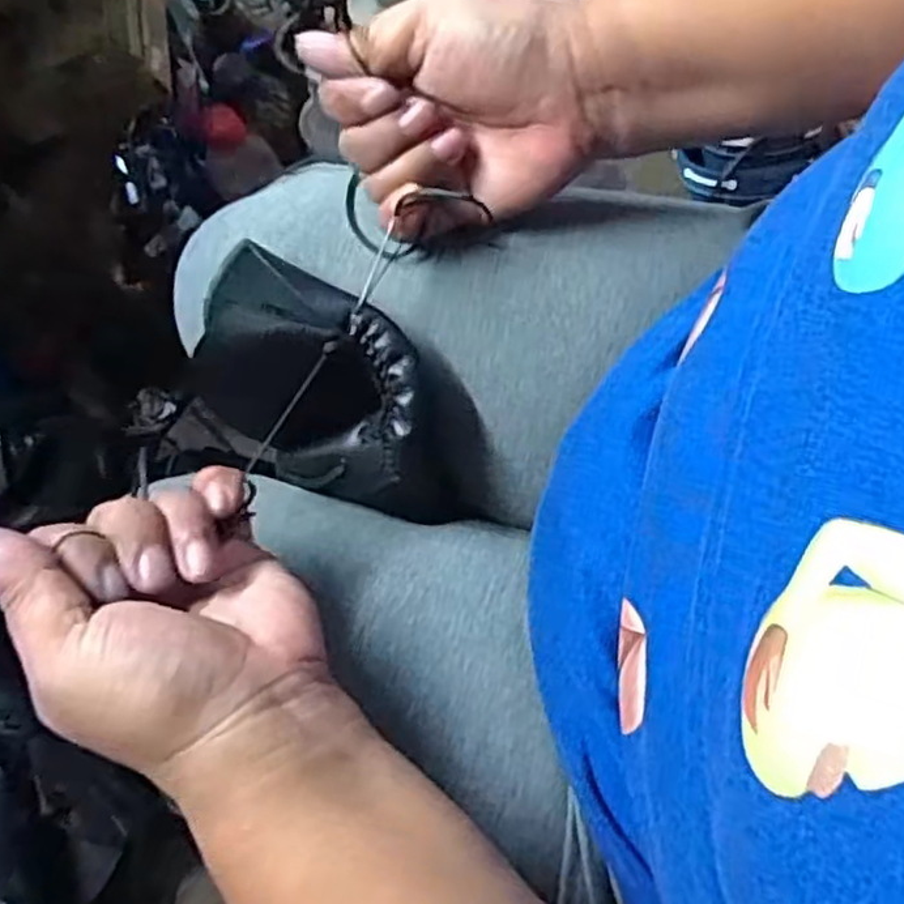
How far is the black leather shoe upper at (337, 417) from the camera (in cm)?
36.8
